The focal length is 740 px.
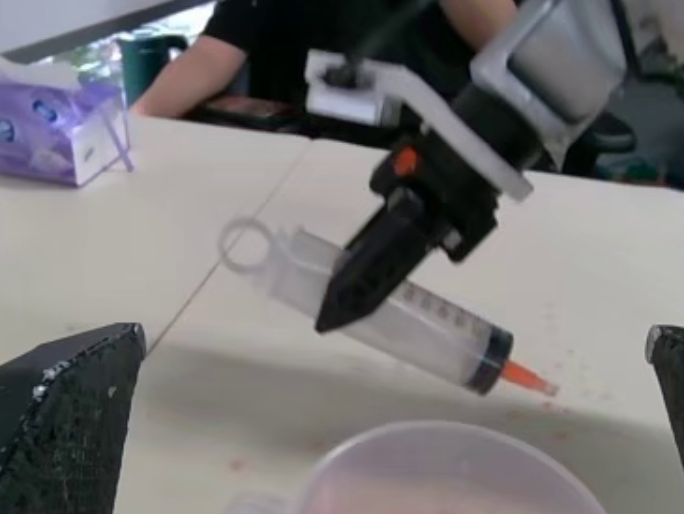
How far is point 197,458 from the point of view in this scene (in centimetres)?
34.0

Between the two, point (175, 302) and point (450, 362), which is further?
point (175, 302)

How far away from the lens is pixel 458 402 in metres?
0.389

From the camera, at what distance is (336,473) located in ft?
0.744

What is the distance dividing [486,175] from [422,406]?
13.0cm

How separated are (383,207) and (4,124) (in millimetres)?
393

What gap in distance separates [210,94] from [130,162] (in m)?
0.524

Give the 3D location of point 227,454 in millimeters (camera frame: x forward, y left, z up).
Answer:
(343, 54, -94)

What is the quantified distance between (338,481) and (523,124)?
0.177 meters

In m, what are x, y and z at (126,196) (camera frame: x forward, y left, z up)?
(0.594, 0.173, 0.049)

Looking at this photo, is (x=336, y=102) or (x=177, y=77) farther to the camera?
(x=177, y=77)

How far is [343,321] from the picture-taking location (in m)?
0.341

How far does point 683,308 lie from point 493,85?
0.871 ft

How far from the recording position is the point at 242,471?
0.334m

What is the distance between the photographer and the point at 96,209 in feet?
1.870

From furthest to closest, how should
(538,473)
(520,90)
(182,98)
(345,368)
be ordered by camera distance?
1. (182,98)
2. (345,368)
3. (520,90)
4. (538,473)

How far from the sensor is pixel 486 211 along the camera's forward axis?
1.105 feet

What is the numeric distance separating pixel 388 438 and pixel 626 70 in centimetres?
18.7

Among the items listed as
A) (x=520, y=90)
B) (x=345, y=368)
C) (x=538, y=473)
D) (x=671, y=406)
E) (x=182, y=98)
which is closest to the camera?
(x=671, y=406)

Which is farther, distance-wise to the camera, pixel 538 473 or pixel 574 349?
pixel 574 349

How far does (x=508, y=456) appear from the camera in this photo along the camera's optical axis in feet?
0.768

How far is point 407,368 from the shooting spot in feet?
1.352

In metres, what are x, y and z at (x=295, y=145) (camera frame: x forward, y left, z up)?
(0.711, 0.045, 0.106)
